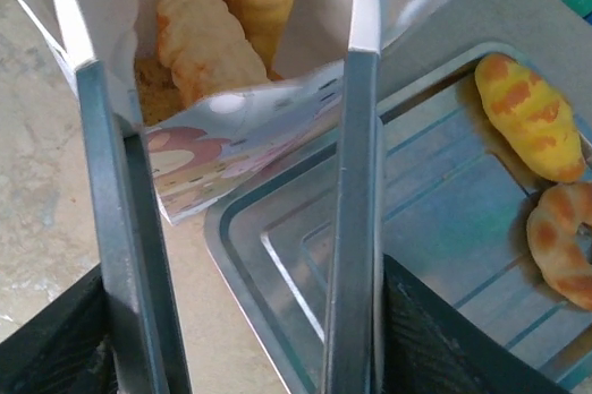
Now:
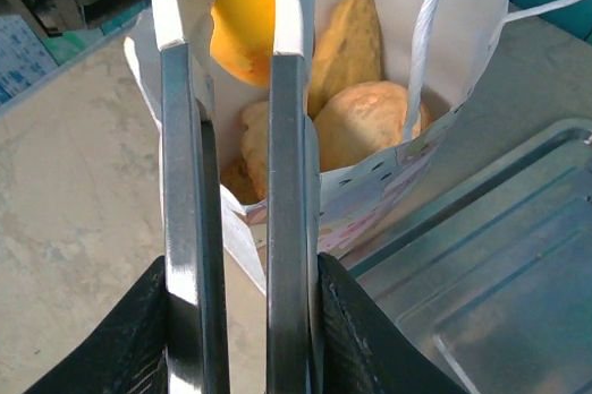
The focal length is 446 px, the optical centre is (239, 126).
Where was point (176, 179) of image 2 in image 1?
moved
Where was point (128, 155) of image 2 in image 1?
[6, 48]
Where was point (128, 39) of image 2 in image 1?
moved
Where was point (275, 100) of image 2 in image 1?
moved
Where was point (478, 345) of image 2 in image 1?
hidden
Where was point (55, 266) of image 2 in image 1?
out of view
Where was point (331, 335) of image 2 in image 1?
on the gripper
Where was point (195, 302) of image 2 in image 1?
moved
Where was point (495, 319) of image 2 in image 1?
[396, 238]
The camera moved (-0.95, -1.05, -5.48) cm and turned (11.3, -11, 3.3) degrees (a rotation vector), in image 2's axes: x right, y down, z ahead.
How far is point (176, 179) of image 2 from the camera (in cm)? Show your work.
Match in image 1: it moved, so can't triangulate
Depth by eye ≈ 8.7 cm
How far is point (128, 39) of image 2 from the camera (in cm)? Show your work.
Match in image 1: it moved, so can't triangulate
Depth by eye ≈ 22.2 cm
